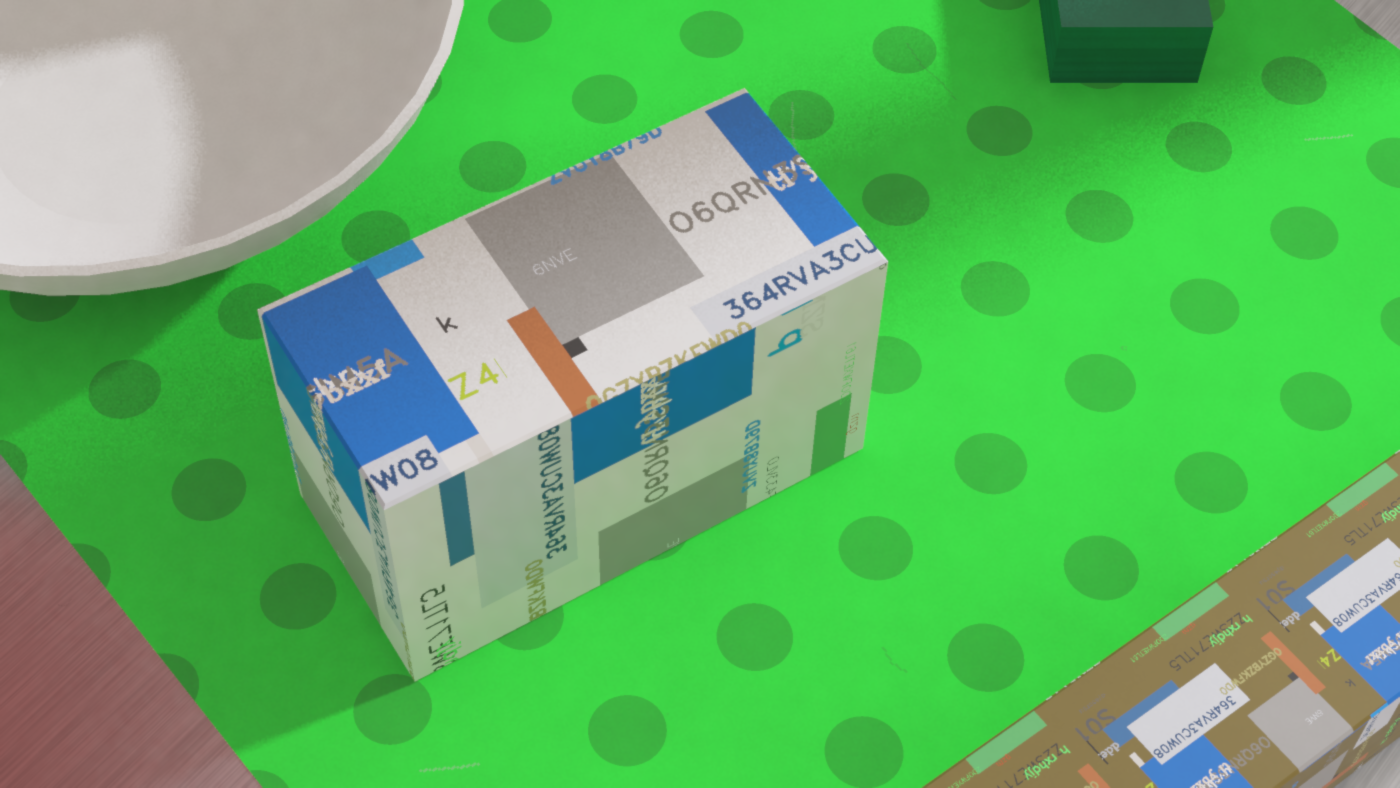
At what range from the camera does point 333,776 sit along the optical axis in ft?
1.759

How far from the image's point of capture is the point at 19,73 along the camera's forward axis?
65.0 centimetres

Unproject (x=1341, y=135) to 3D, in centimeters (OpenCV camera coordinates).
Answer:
(17.7, -7.2, 65.0)

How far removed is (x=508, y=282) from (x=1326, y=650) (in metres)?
0.197

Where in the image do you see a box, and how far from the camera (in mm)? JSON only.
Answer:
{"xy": [577, 376], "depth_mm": 505}

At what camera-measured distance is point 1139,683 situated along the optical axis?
51.1 centimetres

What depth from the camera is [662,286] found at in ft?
1.703

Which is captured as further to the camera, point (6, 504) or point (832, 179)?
point (832, 179)

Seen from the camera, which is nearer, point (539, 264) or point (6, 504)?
point (539, 264)

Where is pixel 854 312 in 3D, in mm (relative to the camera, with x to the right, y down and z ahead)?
(35, -19, 534)

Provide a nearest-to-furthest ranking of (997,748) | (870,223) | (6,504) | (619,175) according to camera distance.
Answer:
(997,748)
(619,175)
(6,504)
(870,223)

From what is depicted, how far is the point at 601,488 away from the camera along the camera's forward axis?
1.739ft

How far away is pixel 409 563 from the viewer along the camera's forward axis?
0.508 m

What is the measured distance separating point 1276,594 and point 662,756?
143 millimetres

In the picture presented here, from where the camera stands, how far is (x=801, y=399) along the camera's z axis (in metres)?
0.551

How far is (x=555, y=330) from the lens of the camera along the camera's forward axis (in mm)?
512

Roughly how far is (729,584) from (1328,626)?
140 millimetres

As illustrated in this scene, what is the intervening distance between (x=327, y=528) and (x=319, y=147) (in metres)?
0.120
